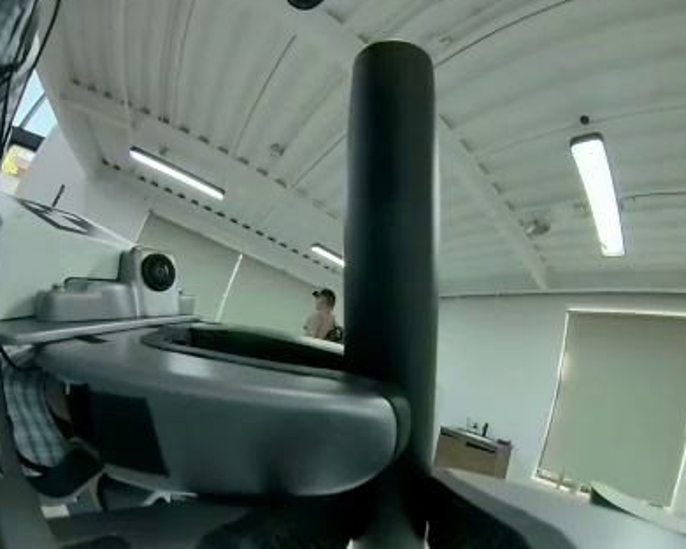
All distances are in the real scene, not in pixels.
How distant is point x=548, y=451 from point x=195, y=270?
approx. 18.8 feet
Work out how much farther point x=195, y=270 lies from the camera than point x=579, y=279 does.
approx. 7.1 feet
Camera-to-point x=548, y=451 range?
approx. 6.2 feet
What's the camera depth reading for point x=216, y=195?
approx. 9.7 feet
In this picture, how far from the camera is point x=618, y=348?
approx. 6.0 feet
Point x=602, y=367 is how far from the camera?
approx. 6.2 feet
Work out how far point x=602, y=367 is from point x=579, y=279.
approx. 3.4 feet
